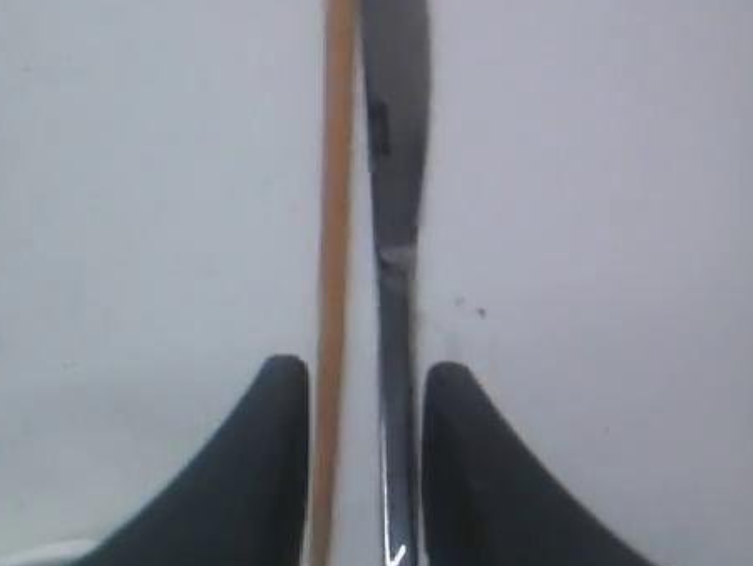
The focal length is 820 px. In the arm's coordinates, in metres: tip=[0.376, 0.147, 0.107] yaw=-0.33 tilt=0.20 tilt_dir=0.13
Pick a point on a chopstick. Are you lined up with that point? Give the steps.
Chopstick: at (338, 129)
Spot straight below the gripper: (304, 263)
Offset right in the image ≈ 0.008 m
Offset up in the image ≈ 0.035 m
Image right, in the arm's axes = (cos(yaw), sin(yaw)) = (cos(-0.33), sin(-0.33)) = (0.946, -0.324)
Image up, in the arm's axes = (-sin(yaw), cos(yaw)) = (0.324, 0.946)
Move = offset right × image right + offset up × image up = 0.008 × (0.946, -0.324) + 0.035 × (0.324, 0.946) = (0.019, 0.031) m
Target = tip + move = (0.376, 0.147) + (0.019, 0.031) = (0.395, 0.178) m
Length of the move = √(0.019² + 0.031²) = 0.036 m
Lined up (within 0.02 m)? 0.036 ≥ 0.02, so no
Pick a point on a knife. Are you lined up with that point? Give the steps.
Knife: at (390, 96)
Spot straight below the gripper: (304, 263)
Offset right in the image ≈ 0.022 m
Offset up in the image ≈ 0.044 m
Image right, in the arm's axes = (cos(yaw), sin(yaw)) = (cos(-0.33), sin(-0.33)) = (0.946, -0.324)
Image up, in the arm's axes = (-sin(yaw), cos(yaw)) = (0.324, 0.946)
Move = offset right × image right + offset up × image up = 0.022 × (0.946, -0.324) + 0.044 × (0.324, 0.946) = (0.035, 0.034) m
Target = tip + move = (0.376, 0.147) + (0.035, 0.034) = (0.411, 0.181) m
Length of the move = √(0.035² + 0.034²) = 0.049 m
Lined up (within 0.02 m)? 0.049 ≥ 0.02, so no
